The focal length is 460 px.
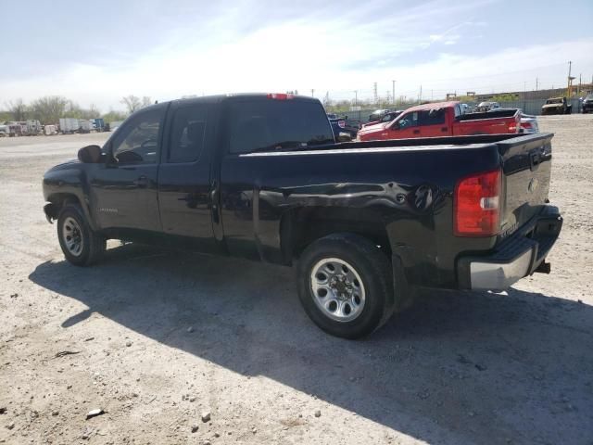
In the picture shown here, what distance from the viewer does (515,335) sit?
3.63 meters

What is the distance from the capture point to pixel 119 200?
200 inches

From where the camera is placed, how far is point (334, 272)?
365cm

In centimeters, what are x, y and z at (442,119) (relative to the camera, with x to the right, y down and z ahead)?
(443, -314, 1406)

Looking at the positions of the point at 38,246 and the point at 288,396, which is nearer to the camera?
the point at 288,396

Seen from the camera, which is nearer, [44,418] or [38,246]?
[44,418]

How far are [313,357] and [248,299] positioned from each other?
133 centimetres

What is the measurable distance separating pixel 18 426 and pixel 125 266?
310 centimetres

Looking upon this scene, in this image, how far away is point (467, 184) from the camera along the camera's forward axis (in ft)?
9.56

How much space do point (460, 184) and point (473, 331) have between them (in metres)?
1.44

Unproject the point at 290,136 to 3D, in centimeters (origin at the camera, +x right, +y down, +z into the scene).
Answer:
(-6, -89, 479)

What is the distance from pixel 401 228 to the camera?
126 inches

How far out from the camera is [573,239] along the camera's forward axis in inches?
230

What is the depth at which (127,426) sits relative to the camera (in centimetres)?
277

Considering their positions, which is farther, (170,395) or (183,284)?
(183,284)

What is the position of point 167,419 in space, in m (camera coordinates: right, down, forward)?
(-0.79, 1.20, 2.82)

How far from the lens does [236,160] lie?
4.05 m

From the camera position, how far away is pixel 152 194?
4.73m

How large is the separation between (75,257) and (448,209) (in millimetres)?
4761

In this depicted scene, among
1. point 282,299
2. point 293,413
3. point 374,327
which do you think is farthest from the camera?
point 282,299

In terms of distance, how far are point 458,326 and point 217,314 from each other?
2.12 m

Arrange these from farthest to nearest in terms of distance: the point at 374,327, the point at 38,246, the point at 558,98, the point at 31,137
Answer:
the point at 31,137 → the point at 558,98 → the point at 38,246 → the point at 374,327

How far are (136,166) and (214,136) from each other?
3.78ft
